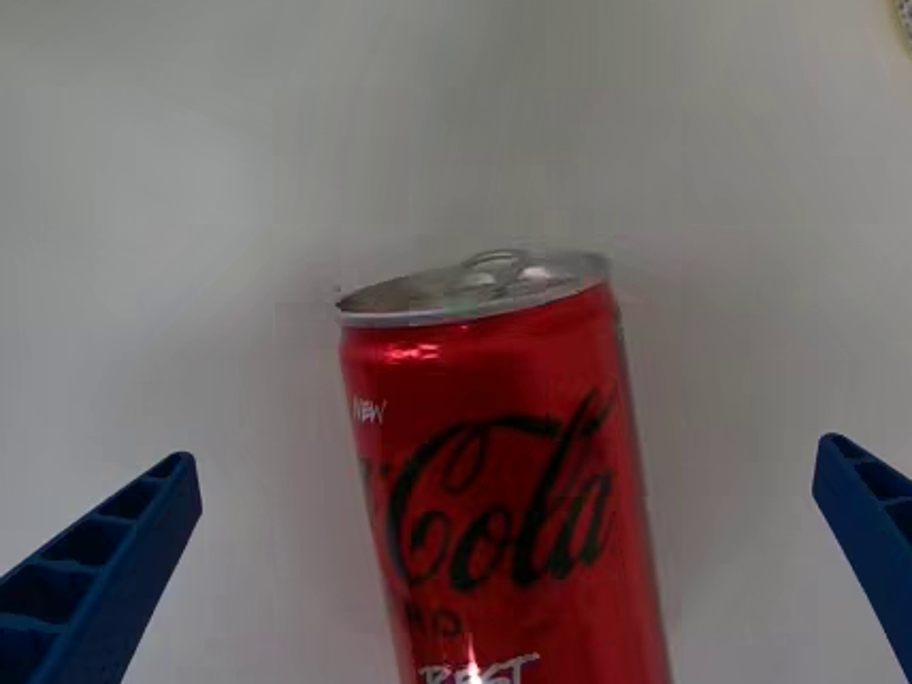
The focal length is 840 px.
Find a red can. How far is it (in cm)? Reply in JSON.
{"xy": [495, 440], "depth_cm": 13.3}
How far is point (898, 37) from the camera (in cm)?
19.1
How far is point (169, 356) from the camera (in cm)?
17.9
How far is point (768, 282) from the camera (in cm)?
19.2
